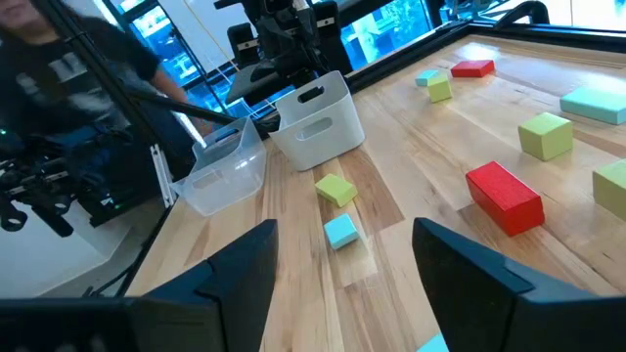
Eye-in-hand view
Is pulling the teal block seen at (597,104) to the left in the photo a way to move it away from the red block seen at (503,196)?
No.
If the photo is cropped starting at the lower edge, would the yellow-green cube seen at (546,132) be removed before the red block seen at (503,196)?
No.
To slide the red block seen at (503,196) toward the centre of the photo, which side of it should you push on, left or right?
Right.
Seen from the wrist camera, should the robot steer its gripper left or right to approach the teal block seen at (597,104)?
Right.
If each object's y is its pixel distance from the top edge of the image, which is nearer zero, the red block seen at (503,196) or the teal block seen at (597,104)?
The teal block.
